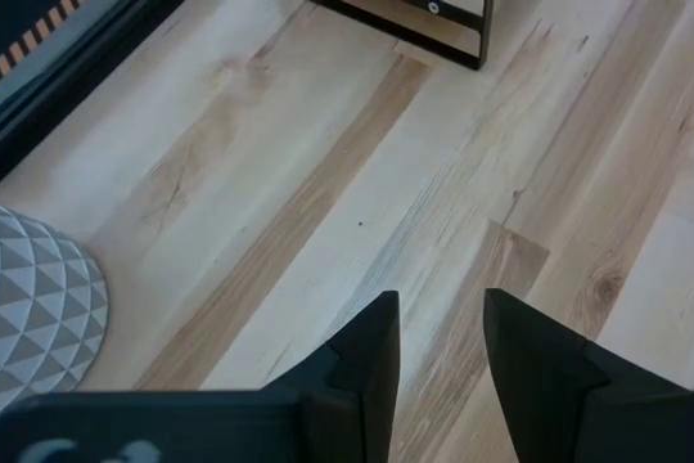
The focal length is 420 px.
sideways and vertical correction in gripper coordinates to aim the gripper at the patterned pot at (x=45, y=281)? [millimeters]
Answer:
left: 198 millimeters, down: 41 millimeters
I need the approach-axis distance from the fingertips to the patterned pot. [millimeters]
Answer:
98 millimeters
